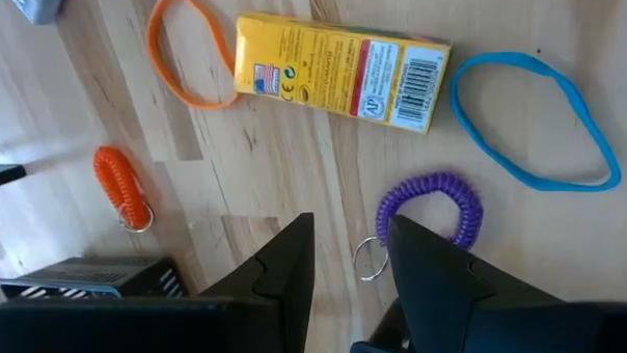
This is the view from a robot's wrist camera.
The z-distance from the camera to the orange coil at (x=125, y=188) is 23.9cm.
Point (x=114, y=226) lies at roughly 27.8cm from the camera.
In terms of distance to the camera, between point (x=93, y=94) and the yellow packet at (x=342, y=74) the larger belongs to point (x=93, y=94).
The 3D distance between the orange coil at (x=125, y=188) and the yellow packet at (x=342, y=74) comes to 18.1cm.
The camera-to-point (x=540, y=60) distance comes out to 12.4cm.
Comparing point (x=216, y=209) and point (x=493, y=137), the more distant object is point (x=216, y=209).
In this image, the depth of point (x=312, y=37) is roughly 14.5cm.
